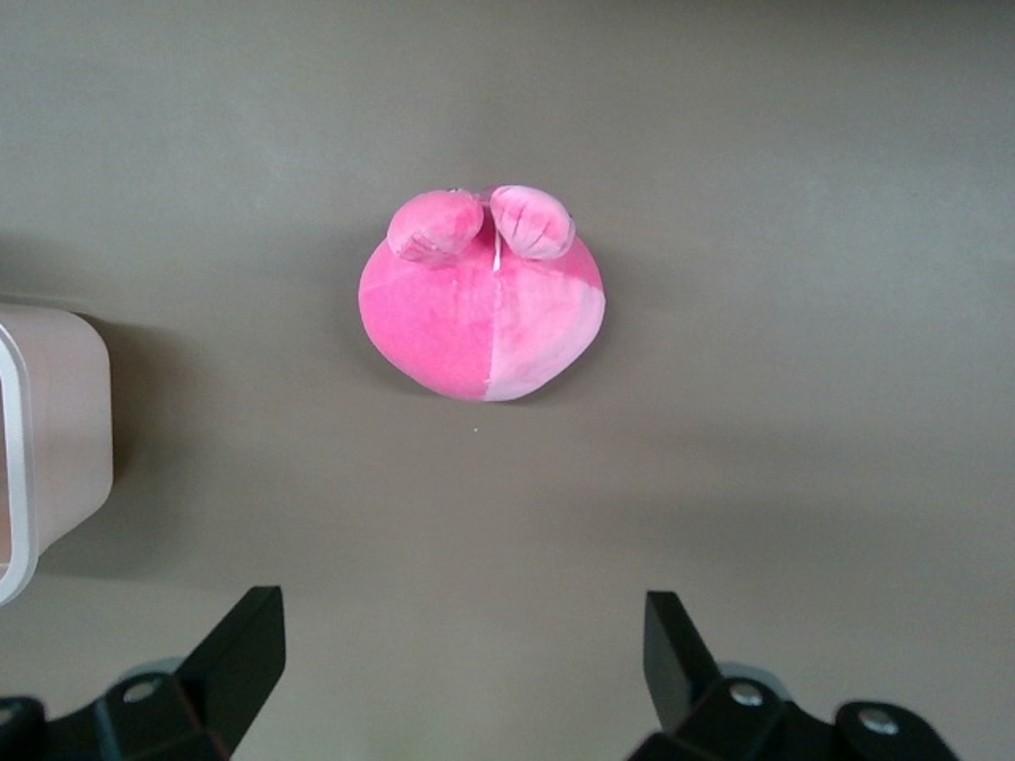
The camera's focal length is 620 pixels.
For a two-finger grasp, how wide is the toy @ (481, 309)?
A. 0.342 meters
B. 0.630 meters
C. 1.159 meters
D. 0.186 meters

D.

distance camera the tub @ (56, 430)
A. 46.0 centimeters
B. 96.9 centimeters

A.

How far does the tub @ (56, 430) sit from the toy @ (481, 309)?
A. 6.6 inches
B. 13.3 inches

B.

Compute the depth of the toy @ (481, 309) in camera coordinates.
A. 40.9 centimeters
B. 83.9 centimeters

A.

